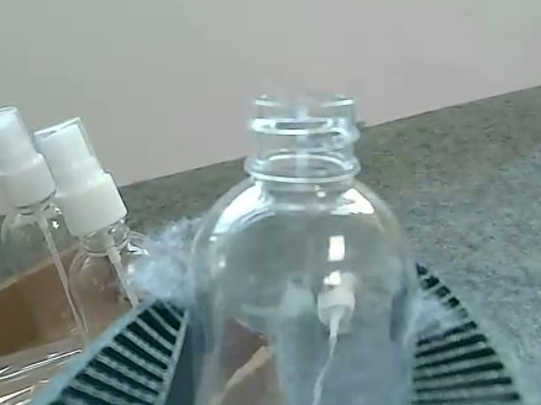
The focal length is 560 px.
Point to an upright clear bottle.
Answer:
(301, 271)

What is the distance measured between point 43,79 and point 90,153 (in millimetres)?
244

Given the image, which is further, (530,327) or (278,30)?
(278,30)

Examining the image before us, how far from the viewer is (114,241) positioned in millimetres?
213

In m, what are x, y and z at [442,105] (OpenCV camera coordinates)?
(0.160, -0.090, 0.525)

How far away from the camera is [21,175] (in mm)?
235

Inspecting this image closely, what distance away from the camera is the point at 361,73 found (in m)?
0.488

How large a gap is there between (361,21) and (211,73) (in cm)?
13.3

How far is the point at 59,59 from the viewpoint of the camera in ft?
1.353

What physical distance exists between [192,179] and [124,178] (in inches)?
2.30

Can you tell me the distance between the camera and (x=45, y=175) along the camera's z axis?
23.9cm

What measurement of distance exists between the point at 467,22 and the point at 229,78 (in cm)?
21.8

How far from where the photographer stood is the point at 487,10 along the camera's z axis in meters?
0.497

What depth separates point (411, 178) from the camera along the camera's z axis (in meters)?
0.425

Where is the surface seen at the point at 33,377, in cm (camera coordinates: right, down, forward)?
(-11.0, 8.1, 25.7)

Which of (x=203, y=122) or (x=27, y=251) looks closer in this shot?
(x=27, y=251)

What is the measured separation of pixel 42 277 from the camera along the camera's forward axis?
0.901 ft

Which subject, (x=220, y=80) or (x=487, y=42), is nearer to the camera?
(x=220, y=80)
